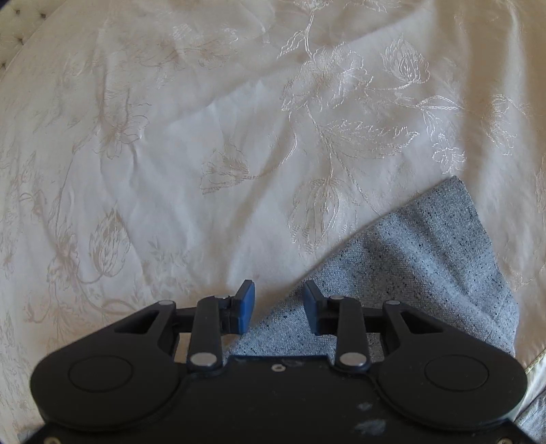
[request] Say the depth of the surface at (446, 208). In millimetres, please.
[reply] 167
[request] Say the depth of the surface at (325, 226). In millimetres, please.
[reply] 181
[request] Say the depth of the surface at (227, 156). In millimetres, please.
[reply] 206
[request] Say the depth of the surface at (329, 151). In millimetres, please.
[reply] 194
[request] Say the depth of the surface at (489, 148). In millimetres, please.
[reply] 164
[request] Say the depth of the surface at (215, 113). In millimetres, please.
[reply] 220
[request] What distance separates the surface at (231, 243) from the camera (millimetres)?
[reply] 188
